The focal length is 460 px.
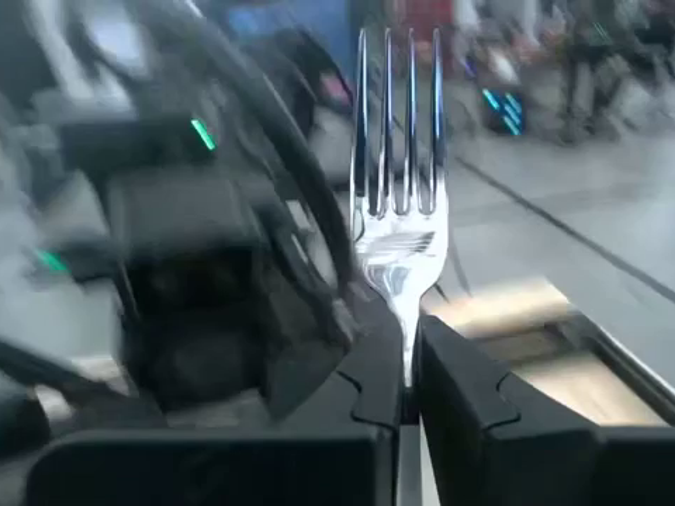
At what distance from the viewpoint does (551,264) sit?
280.7cm

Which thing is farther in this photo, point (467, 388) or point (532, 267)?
point (532, 267)

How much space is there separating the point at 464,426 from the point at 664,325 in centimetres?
269.0

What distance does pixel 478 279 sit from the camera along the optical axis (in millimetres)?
2752

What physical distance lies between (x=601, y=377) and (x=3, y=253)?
11.956 ft

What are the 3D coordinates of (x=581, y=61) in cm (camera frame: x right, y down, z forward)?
(264.9, -208.4, 482.8)

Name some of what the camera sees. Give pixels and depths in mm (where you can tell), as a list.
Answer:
- tines (412,127)
- silver fork (398,241): 116 mm

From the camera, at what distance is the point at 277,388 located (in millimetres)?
172

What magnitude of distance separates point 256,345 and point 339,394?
0.12 meters

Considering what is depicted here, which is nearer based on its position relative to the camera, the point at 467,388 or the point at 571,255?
the point at 467,388

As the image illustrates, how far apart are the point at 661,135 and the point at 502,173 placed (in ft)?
7.11

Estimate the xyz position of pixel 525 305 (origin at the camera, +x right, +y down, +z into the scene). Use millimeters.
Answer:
(283, 79, 676)

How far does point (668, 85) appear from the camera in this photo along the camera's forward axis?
4.86 m

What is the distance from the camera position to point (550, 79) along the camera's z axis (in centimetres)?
496.9

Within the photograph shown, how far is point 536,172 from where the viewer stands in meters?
4.36

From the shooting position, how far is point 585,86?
489.8 centimetres

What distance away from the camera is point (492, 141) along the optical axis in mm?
5338

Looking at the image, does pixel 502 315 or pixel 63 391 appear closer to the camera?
pixel 63 391
